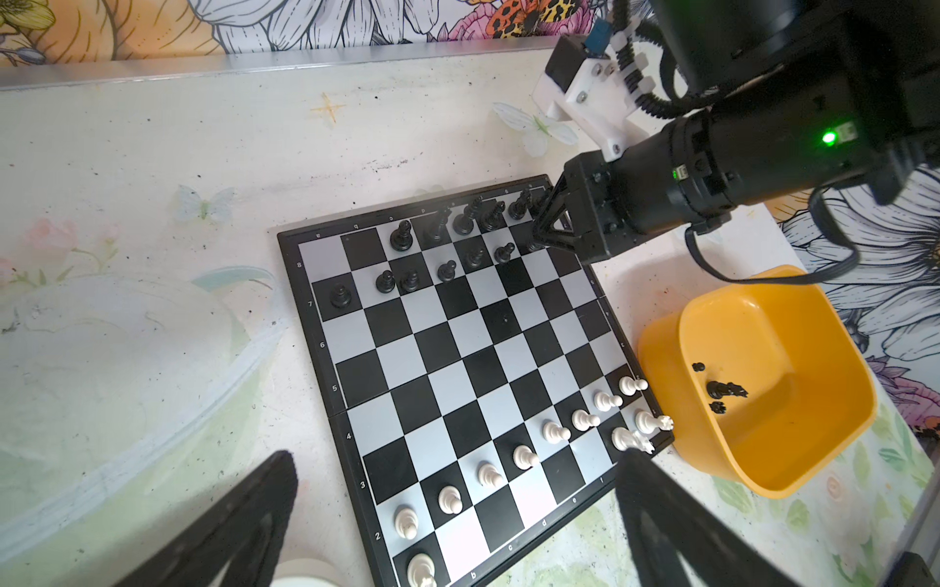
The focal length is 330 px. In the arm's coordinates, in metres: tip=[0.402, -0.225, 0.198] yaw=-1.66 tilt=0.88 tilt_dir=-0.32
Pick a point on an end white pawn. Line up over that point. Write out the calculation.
End white pawn: pixel (605, 400)
Going straight down, the gripper lands at: (393, 445)
Gap right in the image ≈ 0.184 m
Gap up in the image ≈ 0.032 m
Image right, in the arm's axes = (cos(yaw), sin(yaw)) = (cos(-1.66), sin(-1.66)) = (-0.089, -0.996)
Image up, in the arm's axes = (-sin(yaw), cos(yaw)) = (0.996, -0.089)
Move = gap right × image right + gap up × image up = 0.184 × (-0.089, -0.996) + 0.032 × (0.996, -0.089) = (0.015, -0.186) m
Goal = tip + move = (0.402, -0.225) + (0.015, -0.186) = (0.417, -0.411) m
Distance to move = √(0.015² + (-0.186)²) = 0.187 m
Already lined up (within 0.02 m)? 0.187 ≥ 0.02, so no
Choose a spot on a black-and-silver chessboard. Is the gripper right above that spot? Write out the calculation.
Black-and-silver chessboard: pixel (448, 365)
Going straight down, the gripper lands at: (393, 445)
Gap right in the image ≈ 0.041 m
Gap up in the image ≈ 0.056 m
Image right, in the arm's axes = (cos(yaw), sin(yaw)) = (cos(-1.66), sin(-1.66)) = (-0.089, -0.996)
Image up, in the arm's axes = (-sin(yaw), cos(yaw)) = (0.996, -0.089)
Move = gap right × image right + gap up × image up = 0.041 × (-0.089, -0.996) + 0.056 × (0.996, -0.089) = (0.052, -0.046) m
Goal = tip + move = (0.402, -0.225) + (0.052, -0.046) = (0.454, -0.271) m
Distance to move = √(0.052² + (-0.046)²) = 0.069 m
Lined up (within 0.02 m)? 0.069 ≥ 0.02, so no
